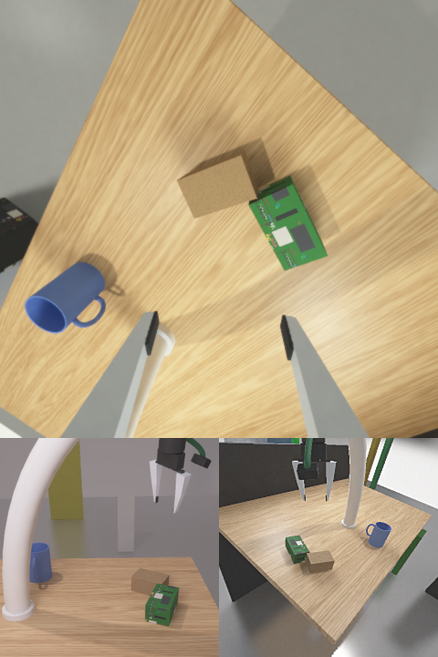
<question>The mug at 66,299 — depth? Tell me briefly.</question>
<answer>The mug at 66,299 sits about 0.445 m away.</answer>
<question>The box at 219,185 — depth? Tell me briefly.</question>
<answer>The box at 219,185 sits about 0.348 m away.</answer>
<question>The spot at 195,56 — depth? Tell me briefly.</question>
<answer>The spot at 195,56 sits about 0.340 m away.</answer>
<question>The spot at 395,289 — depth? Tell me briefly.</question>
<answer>The spot at 395,289 sits about 0.410 m away.</answer>
